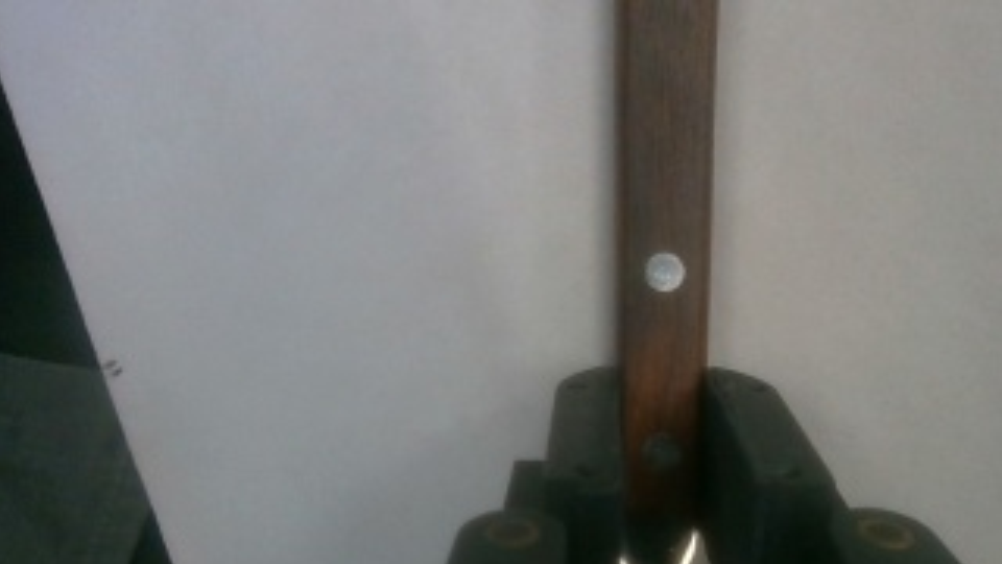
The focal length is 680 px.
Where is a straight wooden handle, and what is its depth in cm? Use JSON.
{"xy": [681, 183], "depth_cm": 8.9}
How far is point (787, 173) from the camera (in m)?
0.11
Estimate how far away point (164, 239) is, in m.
0.11
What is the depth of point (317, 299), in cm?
11.3
